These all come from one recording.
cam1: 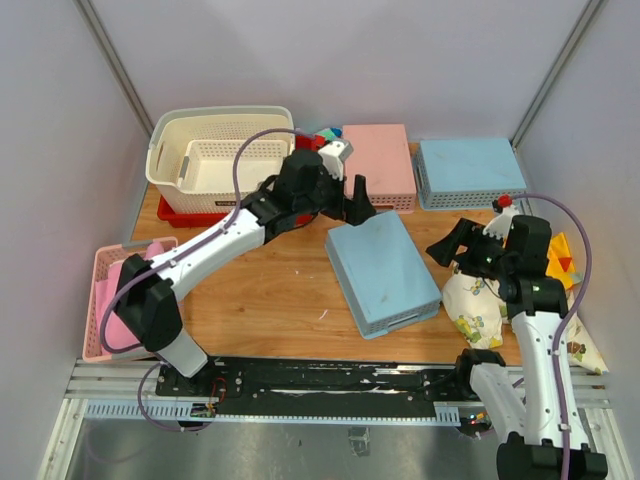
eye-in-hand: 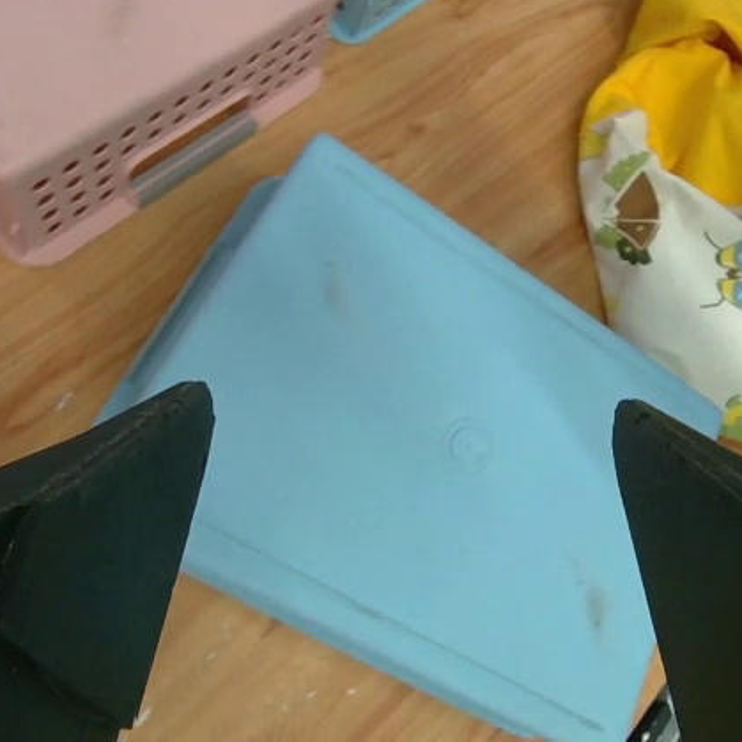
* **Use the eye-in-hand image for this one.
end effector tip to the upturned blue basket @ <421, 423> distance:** 162mm
